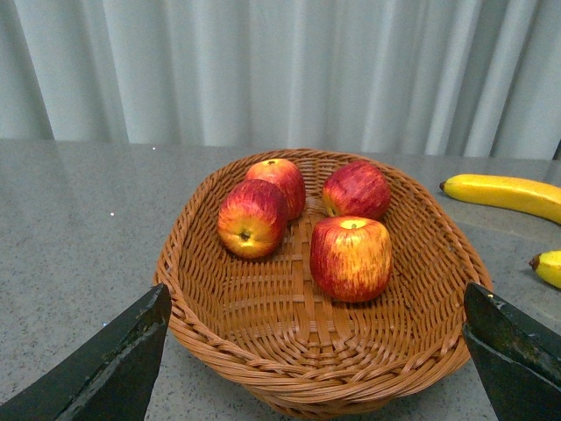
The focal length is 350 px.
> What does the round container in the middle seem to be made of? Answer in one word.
Wicker
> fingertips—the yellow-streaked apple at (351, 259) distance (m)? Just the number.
0.165
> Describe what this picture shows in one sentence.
Four red and yellow apples sit in a round brown woven basket on a grey surface, with yellow bananas partly visible on the right and dark gripper fingers at the lower left and right.
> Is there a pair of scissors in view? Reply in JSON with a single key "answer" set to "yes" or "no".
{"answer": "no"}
